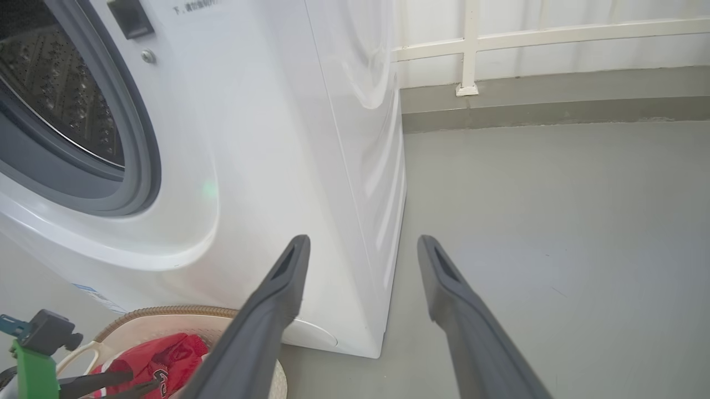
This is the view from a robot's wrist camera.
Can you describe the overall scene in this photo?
A white front-loading washing machine stands on a smooth grey floor, with a basket holding red fabric in front of it. A pale railing runs along a low ledge in the background. Dark gripper fingers reach in from the bottom edge, and another tool with a green part is at the lower left.
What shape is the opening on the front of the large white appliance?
The opening is round.
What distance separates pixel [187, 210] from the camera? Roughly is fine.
263 millimetres
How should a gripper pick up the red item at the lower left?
It should pinch a loose fold of the soft fabric and lift it up gently, clear of the rim around it.
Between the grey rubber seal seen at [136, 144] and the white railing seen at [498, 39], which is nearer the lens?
The grey rubber seal
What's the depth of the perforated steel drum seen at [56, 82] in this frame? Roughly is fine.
393 millimetres
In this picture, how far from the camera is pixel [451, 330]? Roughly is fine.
73 millimetres
